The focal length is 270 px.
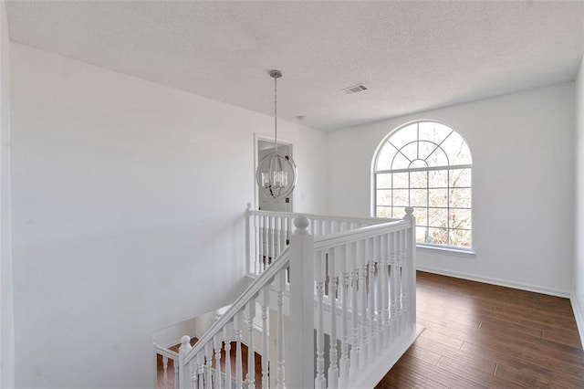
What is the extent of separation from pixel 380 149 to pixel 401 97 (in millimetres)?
1452

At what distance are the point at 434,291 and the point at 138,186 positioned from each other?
3929 mm

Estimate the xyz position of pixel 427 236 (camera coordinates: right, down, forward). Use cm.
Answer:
(227, 71, 455)

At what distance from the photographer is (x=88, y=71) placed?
282 cm

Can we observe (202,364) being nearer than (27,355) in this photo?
Yes

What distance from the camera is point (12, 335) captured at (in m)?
2.22

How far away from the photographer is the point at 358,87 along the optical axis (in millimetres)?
3385

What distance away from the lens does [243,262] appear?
4195 millimetres

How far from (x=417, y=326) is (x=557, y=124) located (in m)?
3.04

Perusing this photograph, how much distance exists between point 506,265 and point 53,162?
217 inches

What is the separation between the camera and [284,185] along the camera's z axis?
9.98ft

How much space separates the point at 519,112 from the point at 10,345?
19.1 ft

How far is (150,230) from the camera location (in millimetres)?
3229

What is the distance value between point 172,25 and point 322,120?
3183 mm

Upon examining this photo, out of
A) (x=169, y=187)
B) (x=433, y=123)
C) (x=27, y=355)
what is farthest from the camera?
(x=433, y=123)

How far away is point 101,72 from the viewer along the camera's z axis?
290cm

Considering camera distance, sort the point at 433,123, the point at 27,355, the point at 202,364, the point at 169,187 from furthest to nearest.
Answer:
1. the point at 433,123
2. the point at 169,187
3. the point at 27,355
4. the point at 202,364

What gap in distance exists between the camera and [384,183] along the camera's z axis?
16.8 ft

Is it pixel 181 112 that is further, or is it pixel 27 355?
pixel 181 112

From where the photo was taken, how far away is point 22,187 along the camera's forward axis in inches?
96.7

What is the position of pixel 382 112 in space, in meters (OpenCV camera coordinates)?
(1.49, -1.34, 4.45)

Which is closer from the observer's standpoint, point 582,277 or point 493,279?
point 582,277

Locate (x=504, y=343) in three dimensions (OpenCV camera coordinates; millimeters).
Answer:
(1806, 1270, 2309)
